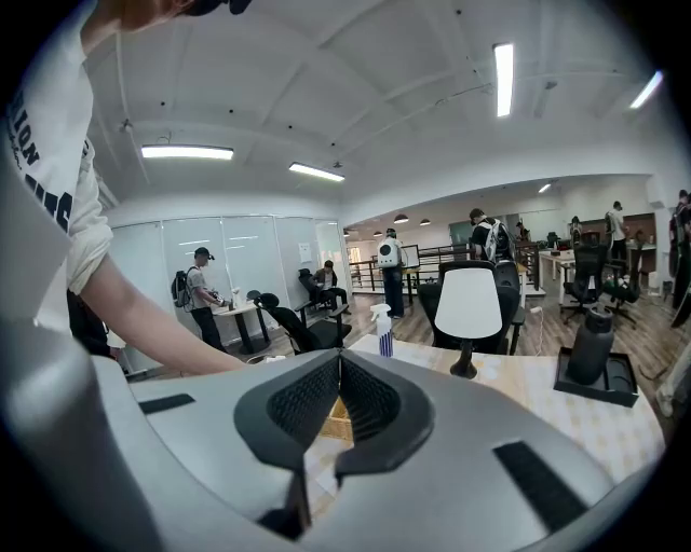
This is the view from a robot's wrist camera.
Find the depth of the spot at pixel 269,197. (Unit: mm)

Its depth is about 3351 millimetres.

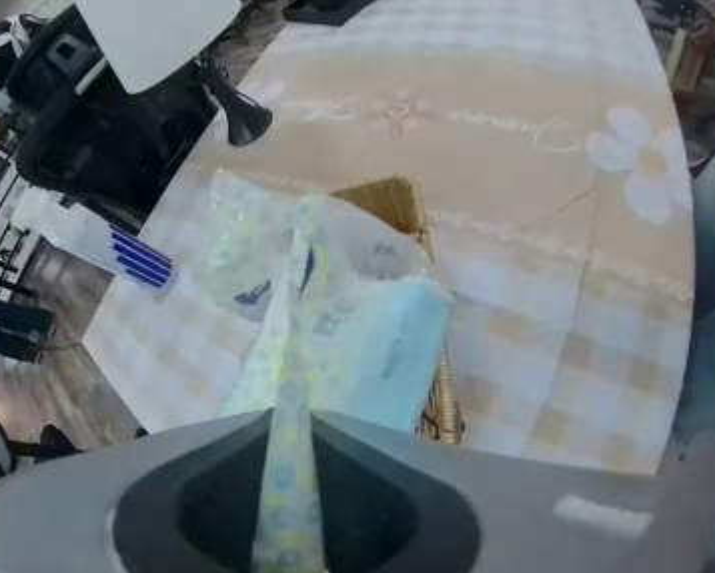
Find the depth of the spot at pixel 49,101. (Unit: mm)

Its depth is about 337 millimetres.

